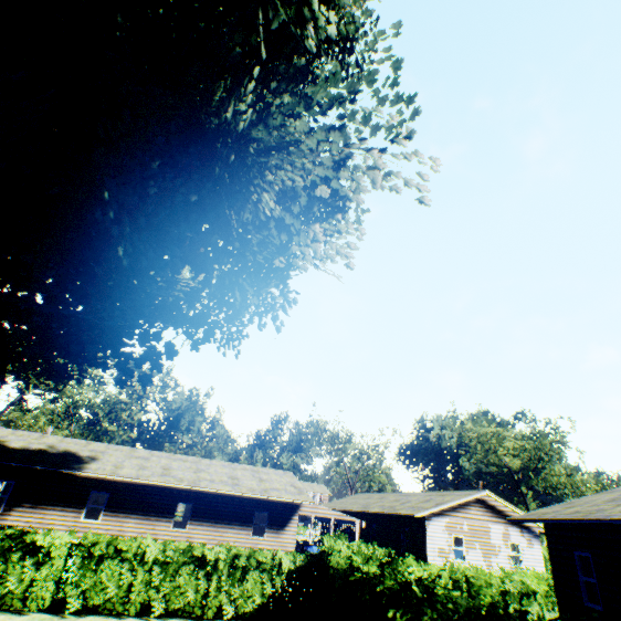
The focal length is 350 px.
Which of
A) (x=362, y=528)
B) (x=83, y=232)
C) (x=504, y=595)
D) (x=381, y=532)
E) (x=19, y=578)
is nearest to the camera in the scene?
(x=83, y=232)

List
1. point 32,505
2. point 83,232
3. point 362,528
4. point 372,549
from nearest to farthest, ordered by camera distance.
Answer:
point 83,232, point 372,549, point 32,505, point 362,528

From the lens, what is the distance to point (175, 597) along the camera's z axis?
39.2ft

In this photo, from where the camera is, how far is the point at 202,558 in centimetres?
1264

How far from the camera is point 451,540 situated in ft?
78.9

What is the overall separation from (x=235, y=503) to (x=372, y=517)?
547 inches

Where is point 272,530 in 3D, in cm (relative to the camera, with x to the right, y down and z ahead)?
(-256, 1472, 2299)

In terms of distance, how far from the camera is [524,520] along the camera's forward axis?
1393 cm

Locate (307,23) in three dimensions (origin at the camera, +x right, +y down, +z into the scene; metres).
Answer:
(-0.05, -4.58, 5.86)

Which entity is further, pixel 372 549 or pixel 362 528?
pixel 362 528

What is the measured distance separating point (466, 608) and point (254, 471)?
1037 inches

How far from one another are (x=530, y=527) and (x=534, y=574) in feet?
37.7

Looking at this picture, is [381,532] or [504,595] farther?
[381,532]

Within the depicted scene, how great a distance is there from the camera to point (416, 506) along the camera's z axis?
1023 inches

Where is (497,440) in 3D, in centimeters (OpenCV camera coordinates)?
(3633, 2529, 6748)

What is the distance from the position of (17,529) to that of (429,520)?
23.3 metres

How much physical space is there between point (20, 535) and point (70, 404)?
5225 cm

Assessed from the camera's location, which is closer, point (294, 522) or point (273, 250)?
point (273, 250)

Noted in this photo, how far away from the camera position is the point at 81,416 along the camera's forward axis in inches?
2382

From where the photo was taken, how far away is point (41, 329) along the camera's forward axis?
13.8 m

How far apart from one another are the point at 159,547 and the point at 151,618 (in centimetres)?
208

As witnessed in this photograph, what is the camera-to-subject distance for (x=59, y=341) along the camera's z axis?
545 inches

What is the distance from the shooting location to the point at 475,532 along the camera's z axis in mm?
24935
